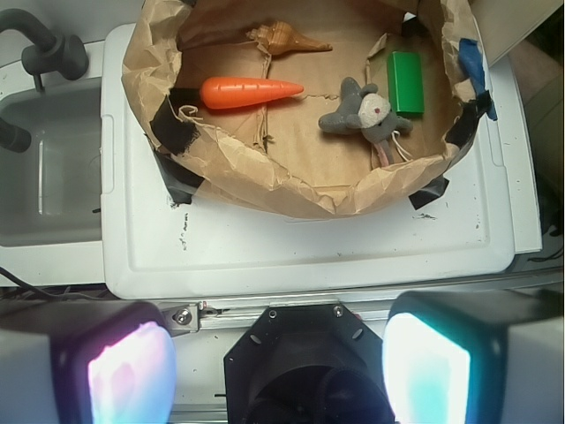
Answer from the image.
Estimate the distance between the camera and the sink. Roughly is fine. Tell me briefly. 38 centimeters, roughly.
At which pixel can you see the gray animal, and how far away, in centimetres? (364,114), 24 centimeters
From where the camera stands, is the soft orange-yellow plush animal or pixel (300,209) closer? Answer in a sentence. I can't see the soft orange-yellow plush animal here.
